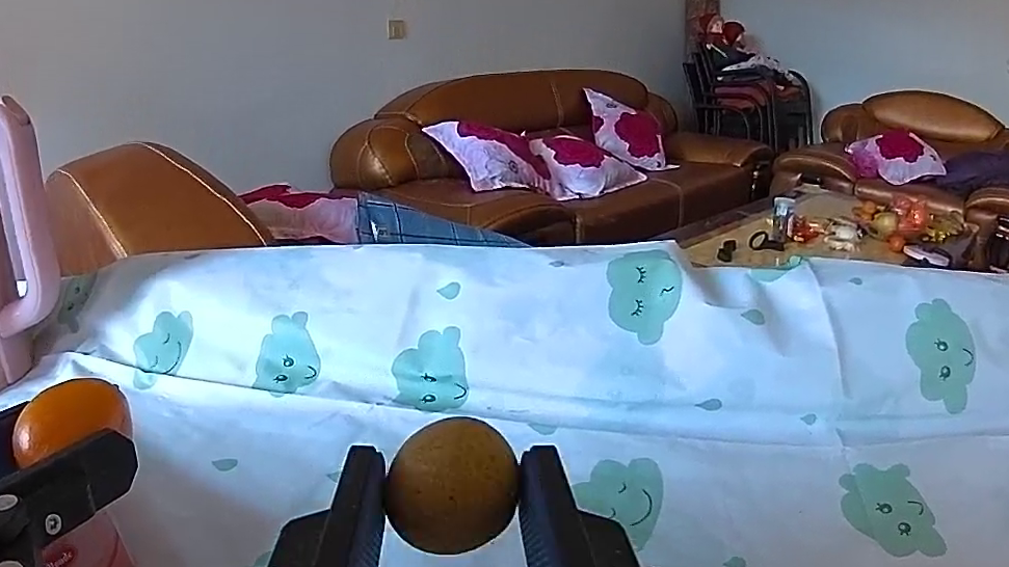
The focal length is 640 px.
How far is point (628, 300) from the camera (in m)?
0.337
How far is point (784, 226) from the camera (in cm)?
153.1
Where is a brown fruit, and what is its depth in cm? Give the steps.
Location: (452, 486)
Endpoints: (452, 417), (452, 555)
Size in pixels = 555 - 417 = 138 px
Real size ≈ 2.6 cm
Depth = focal length × real size / size in pixels = 640 × 2.6 / 138 = 12.1 cm
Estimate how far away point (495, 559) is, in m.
0.230
